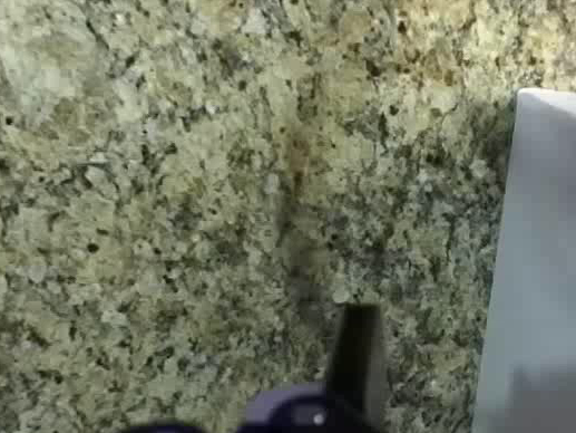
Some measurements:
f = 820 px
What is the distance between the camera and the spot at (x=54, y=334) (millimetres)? 473 mm.
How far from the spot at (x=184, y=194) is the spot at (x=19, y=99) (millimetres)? 90 mm.
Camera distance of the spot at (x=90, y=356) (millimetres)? 476 mm.
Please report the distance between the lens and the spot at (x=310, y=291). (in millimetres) 469 mm.
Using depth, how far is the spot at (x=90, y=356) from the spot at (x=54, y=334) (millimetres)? 22 mm.
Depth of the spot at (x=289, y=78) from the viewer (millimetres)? 442 mm.
